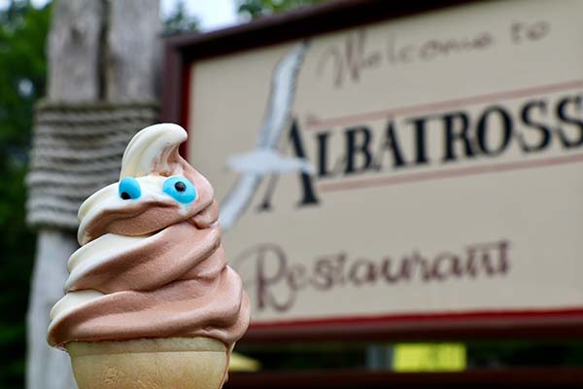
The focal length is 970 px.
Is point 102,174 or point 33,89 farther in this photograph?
point 33,89

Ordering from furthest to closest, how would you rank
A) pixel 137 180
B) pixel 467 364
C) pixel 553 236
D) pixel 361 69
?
pixel 467 364 > pixel 361 69 > pixel 553 236 > pixel 137 180

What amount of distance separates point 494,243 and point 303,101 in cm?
115

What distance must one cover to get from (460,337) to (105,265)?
219 centimetres

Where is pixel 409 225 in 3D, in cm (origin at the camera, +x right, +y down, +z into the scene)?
(48, 12, 392)

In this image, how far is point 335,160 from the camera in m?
4.20

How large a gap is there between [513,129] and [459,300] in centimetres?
70

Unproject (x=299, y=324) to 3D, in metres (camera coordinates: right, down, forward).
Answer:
(0.03, 0.55, 4.09)

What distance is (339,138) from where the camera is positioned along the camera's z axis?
4.21 m

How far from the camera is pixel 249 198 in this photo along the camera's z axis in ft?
14.4

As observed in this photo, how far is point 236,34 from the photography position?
454cm

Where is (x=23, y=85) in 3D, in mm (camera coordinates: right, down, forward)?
(-3799, -1551, 13719)

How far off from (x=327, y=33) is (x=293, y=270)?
1092 mm

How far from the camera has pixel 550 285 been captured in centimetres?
359

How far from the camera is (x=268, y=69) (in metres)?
4.50

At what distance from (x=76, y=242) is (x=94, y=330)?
98.1 inches

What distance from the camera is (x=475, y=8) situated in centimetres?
401

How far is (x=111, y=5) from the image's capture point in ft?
13.8

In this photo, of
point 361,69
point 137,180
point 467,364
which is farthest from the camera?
point 467,364

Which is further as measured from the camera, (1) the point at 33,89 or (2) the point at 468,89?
(1) the point at 33,89

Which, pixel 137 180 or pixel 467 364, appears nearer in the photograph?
pixel 137 180

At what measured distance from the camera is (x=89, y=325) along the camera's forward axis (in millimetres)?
1784

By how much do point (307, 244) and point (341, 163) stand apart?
1.24 feet
